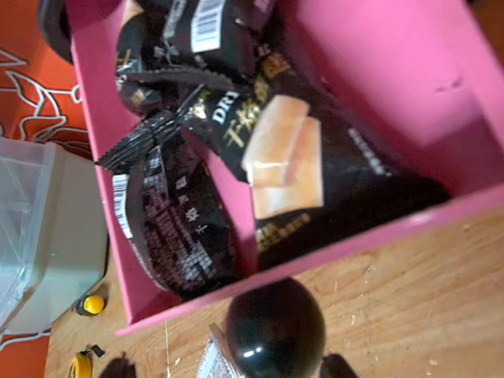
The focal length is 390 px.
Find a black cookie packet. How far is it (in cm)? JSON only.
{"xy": [173, 218], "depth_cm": 15.6}
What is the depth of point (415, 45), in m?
0.09
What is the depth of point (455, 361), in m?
0.17
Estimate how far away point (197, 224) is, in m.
0.16
